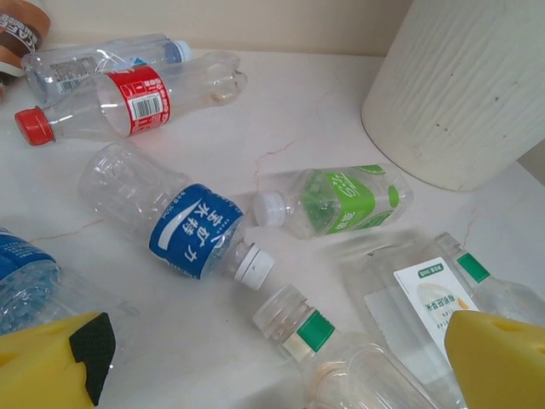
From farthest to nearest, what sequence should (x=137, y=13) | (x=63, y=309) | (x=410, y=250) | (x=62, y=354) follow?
1. (x=137, y=13)
2. (x=410, y=250)
3. (x=63, y=309)
4. (x=62, y=354)

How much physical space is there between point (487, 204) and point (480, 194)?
1.8cm

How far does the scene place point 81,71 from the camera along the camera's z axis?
324 mm

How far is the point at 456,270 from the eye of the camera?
29.5cm

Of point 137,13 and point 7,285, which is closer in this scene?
point 7,285

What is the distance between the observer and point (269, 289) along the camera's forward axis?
0.29 m

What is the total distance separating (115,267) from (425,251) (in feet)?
0.87

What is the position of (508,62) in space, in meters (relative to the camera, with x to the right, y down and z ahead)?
(0.229, -0.137, 0.322)

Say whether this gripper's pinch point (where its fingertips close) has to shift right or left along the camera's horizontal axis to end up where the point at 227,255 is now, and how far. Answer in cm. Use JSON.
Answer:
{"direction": "left", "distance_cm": 3.5}

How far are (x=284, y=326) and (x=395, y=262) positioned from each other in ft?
0.37

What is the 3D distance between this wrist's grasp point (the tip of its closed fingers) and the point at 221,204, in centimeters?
17.0

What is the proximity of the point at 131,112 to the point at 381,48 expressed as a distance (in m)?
0.55

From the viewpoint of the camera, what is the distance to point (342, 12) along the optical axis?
1.863 ft

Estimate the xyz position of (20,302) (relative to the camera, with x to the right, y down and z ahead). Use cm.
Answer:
(-14.9, 5.8, 19.5)

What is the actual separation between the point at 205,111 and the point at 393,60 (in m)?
0.25

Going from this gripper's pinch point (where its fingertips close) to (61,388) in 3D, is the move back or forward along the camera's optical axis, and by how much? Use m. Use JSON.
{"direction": "back", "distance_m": 0.020}

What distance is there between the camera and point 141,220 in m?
0.25

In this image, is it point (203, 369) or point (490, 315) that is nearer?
point (490, 315)

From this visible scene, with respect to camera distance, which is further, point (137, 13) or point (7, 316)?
point (137, 13)

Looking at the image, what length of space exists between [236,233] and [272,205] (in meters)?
0.05

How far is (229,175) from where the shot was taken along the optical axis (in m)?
0.36

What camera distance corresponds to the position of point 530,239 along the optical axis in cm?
44.2

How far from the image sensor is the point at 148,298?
25.6 centimetres

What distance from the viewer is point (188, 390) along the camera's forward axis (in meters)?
0.23

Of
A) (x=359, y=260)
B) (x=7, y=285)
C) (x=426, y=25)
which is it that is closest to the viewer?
(x=7, y=285)

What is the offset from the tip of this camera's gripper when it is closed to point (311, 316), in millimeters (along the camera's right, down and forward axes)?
(25, 44, 141)

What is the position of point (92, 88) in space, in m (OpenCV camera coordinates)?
(-0.166, -0.107, 0.306)
